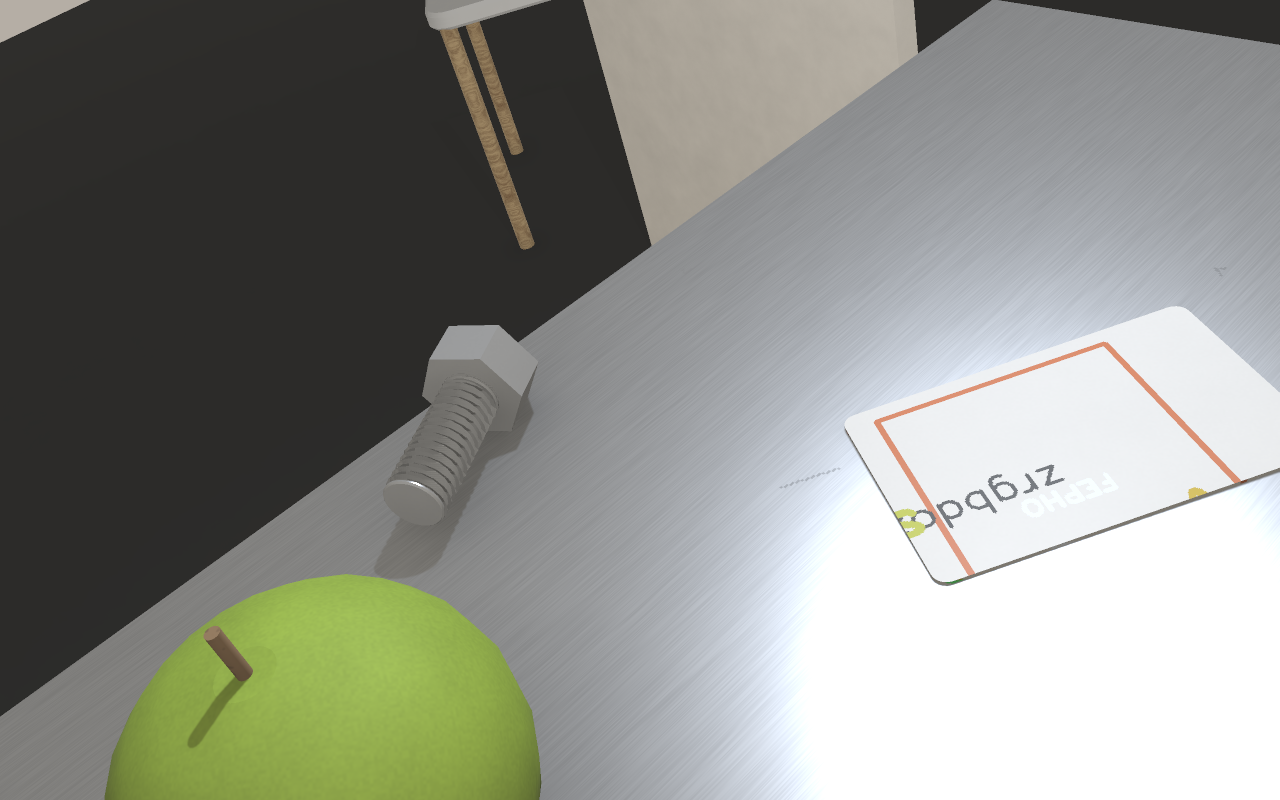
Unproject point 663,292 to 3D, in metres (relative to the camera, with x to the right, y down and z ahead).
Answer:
(0.007, -0.031, 0.321)

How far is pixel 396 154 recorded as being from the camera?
250.5 cm

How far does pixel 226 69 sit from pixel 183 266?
1079 millimetres

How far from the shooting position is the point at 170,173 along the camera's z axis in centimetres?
272.7

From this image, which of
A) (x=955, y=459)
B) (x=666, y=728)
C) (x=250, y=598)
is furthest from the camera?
(x=955, y=459)

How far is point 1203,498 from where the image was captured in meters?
0.225

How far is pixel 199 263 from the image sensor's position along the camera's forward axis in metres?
2.343

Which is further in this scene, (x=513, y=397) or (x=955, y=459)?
(x=513, y=397)

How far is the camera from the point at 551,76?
261.7cm

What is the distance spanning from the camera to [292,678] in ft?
0.535

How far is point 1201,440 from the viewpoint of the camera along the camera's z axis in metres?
0.235

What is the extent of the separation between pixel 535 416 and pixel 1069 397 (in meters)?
0.131

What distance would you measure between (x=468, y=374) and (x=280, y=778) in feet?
0.456

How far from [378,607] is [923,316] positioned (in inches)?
6.58

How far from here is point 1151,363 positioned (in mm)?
254

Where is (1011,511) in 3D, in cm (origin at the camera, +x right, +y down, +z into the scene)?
(7.7, 2.3, 23.3)

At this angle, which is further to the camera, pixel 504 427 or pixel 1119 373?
pixel 504 427

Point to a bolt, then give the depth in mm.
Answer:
(459, 416), 271 mm
